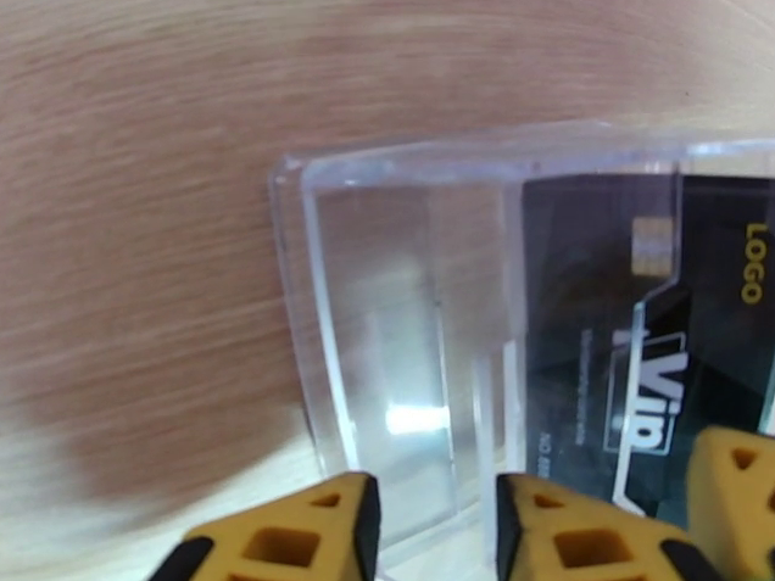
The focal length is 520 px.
The dark credit card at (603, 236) lies to the gripper's right.
